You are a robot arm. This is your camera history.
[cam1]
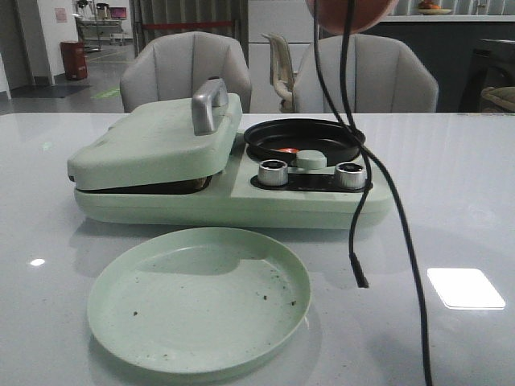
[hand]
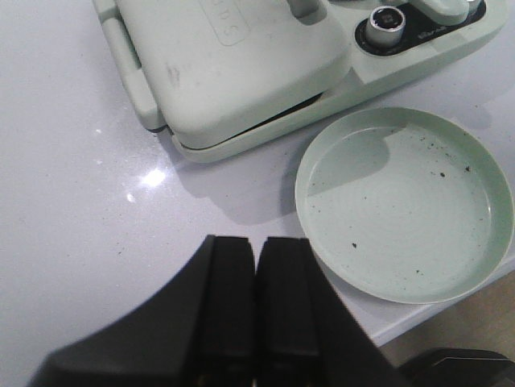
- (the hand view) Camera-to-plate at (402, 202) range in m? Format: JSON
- {"value_m": 0.362}
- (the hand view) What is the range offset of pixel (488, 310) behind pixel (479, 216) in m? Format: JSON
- {"value_m": 0.737}
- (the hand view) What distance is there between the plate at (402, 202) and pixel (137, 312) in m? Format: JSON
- {"value_m": 0.327}
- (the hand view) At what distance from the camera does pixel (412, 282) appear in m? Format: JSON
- {"value_m": 0.332}
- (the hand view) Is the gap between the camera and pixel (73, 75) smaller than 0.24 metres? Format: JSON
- {"value": false}
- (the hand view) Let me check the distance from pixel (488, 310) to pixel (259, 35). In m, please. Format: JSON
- {"value_m": 1.103}
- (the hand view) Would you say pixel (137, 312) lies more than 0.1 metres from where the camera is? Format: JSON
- {"value": false}
